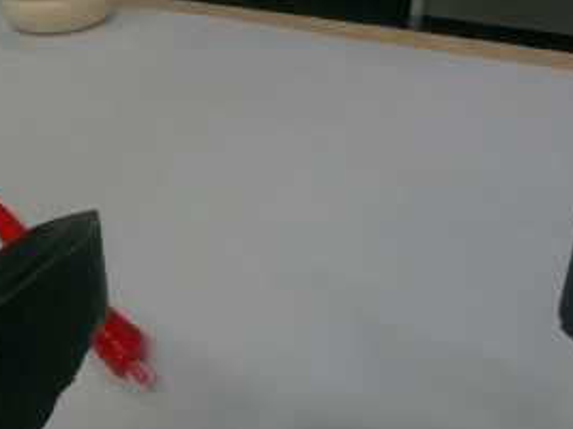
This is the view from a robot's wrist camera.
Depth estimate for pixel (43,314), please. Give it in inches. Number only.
2.6

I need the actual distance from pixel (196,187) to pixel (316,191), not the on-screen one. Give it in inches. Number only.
2.5

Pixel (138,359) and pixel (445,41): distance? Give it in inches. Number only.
16.6

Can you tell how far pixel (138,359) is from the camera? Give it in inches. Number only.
6.8

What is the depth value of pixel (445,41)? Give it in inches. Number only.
18.1

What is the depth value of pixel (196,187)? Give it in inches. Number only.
9.9

